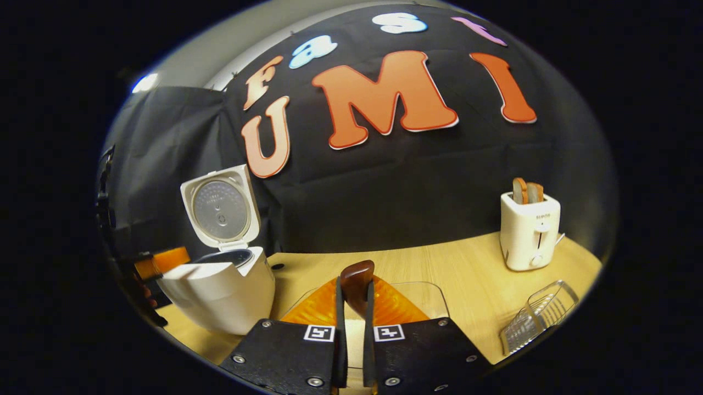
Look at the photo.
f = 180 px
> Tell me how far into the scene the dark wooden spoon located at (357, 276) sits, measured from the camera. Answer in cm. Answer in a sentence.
Its depth is about 11.6 cm.
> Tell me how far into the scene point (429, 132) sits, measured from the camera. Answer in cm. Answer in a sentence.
Its depth is about 40.5 cm.
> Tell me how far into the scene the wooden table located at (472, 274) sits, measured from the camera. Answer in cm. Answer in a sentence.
Its depth is about 31.0 cm.
